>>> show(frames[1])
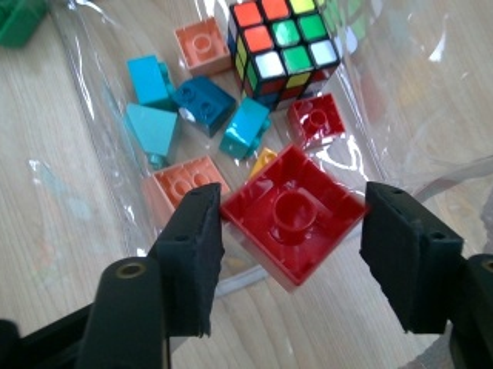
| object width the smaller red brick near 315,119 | 3.7 cm |
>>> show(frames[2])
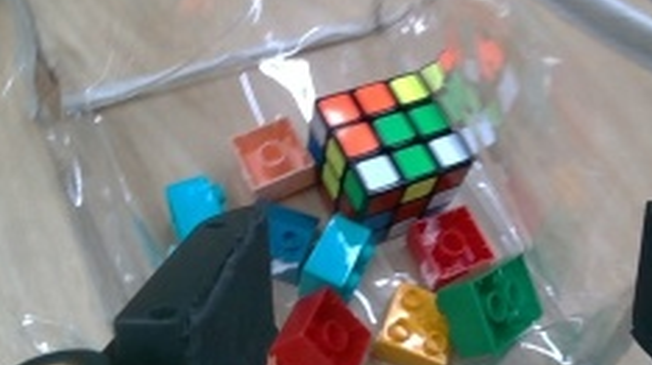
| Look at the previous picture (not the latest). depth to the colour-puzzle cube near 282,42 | 20.6 cm |
